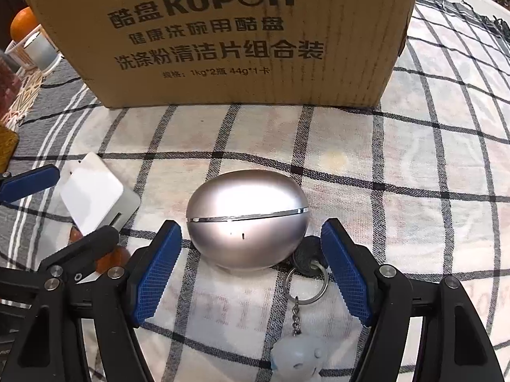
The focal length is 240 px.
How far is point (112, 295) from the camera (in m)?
0.06
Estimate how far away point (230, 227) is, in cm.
10.9
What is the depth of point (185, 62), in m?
0.14
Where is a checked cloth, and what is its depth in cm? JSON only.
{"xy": [442, 179], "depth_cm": 12.7}
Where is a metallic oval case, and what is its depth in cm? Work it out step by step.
Location: (247, 218)
Opposite edges: (187, 224), (308, 215)
Apparent size = sqrt((308 - 187)^2 + (224 - 215)^2) = 121 px
Real size: about 6.0 cm
Depth = focal length * real size / apparent size = 240 * 6.0 / 121 = 11.9 cm
